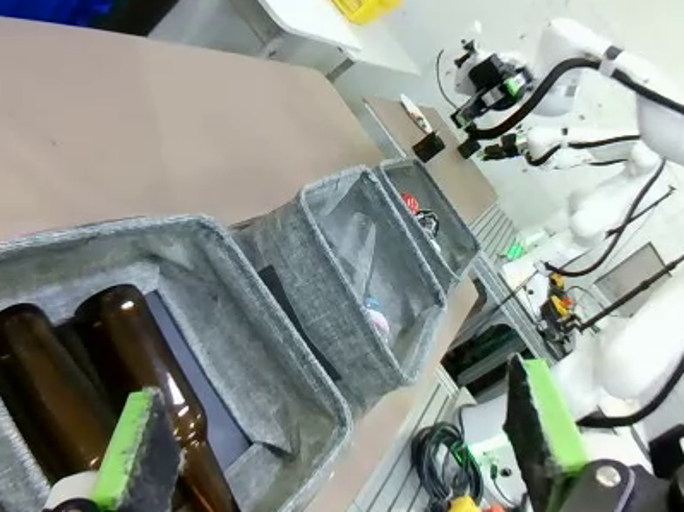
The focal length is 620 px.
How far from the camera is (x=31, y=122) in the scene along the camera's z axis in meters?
0.503

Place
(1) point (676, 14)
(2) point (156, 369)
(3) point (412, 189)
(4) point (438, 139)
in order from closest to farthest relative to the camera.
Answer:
(2) point (156, 369)
(3) point (412, 189)
(4) point (438, 139)
(1) point (676, 14)

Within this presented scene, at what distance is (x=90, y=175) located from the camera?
1.750 ft

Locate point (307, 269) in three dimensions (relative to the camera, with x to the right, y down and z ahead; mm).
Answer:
(-31, 13, 563)

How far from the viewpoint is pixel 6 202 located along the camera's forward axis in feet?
1.416

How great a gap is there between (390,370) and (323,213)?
233 mm

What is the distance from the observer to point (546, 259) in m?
2.094

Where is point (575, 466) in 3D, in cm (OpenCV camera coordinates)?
(4.4, 4.0, 10.7)

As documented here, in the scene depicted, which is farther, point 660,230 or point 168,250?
point 660,230

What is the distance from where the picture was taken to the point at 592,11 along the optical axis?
3003 mm

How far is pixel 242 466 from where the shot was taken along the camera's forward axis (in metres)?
0.475

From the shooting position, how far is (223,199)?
0.699 meters

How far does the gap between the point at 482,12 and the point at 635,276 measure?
1.633m

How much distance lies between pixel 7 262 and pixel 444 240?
0.928 meters

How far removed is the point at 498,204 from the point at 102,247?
2908mm

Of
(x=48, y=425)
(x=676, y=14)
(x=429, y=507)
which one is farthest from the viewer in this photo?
(x=676, y=14)

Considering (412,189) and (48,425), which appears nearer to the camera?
(48,425)

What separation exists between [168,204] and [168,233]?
0.127 meters

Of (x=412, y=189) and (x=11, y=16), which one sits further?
(x=412, y=189)

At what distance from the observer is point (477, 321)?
217.2cm

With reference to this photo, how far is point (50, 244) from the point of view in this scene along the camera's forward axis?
349 mm

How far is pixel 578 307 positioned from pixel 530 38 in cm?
149.7

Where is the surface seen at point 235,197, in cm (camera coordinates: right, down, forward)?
(-12.4, -6.8, 71.7)
